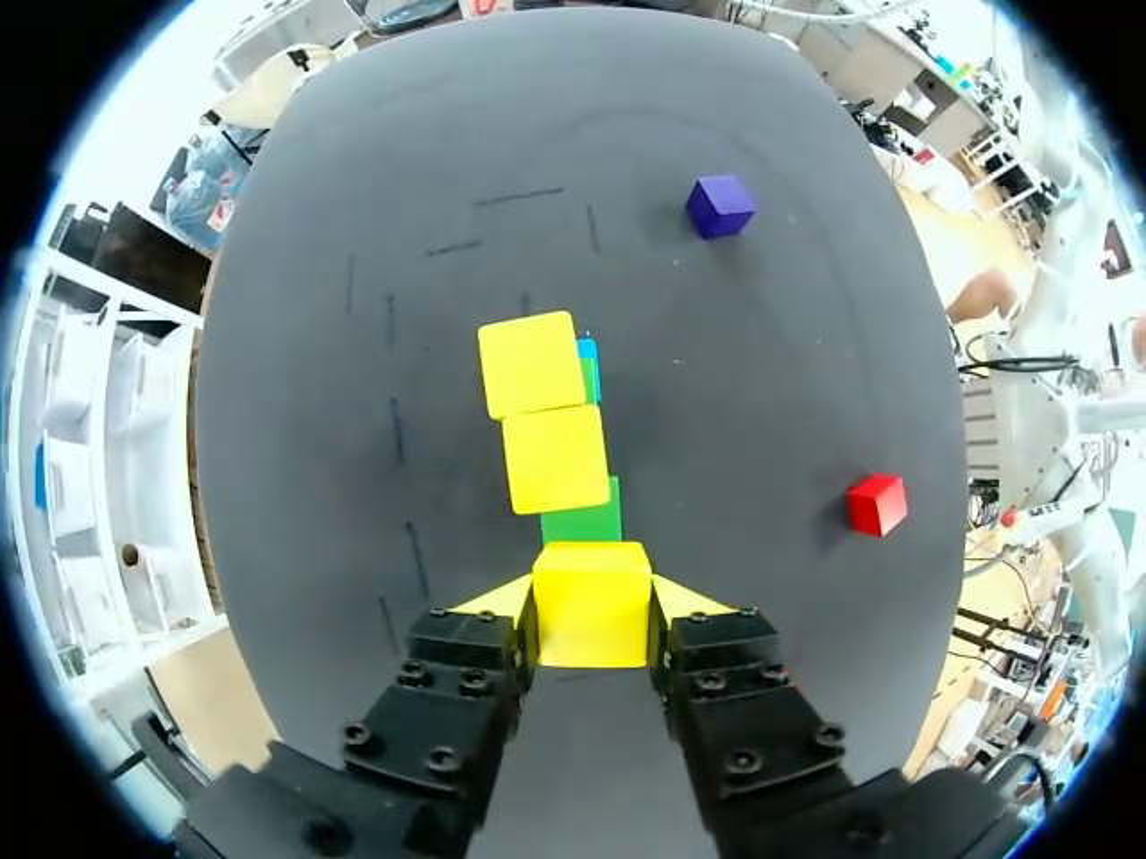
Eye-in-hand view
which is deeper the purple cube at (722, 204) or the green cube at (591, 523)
The purple cube.
